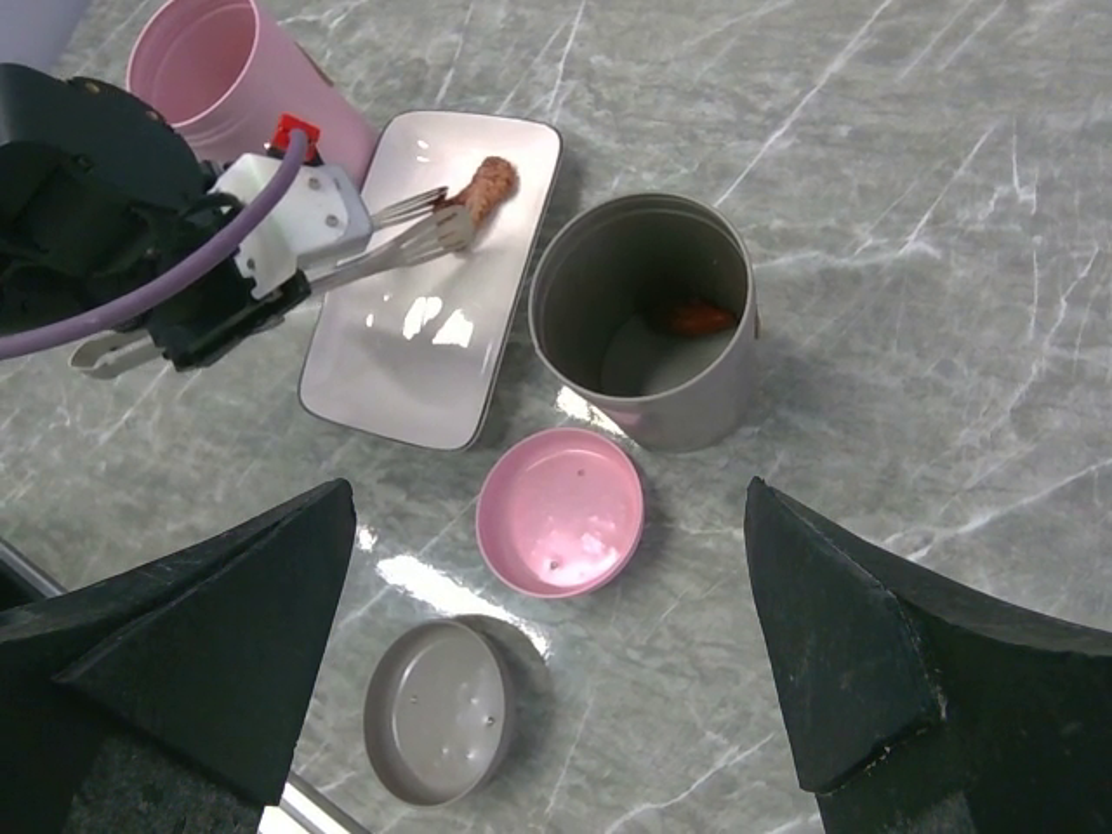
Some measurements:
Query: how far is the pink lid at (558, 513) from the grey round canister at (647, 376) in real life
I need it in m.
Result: Best guess: 0.110 m.
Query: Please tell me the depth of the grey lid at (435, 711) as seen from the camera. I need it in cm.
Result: 45.8 cm, roughly.
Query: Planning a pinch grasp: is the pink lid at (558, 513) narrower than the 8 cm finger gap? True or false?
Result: false
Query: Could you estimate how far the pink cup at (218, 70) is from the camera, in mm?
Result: About 491 mm.
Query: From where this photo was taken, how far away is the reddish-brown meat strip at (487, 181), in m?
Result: It's roughly 0.490 m from the lens.
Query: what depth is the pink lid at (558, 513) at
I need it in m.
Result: About 0.459 m.
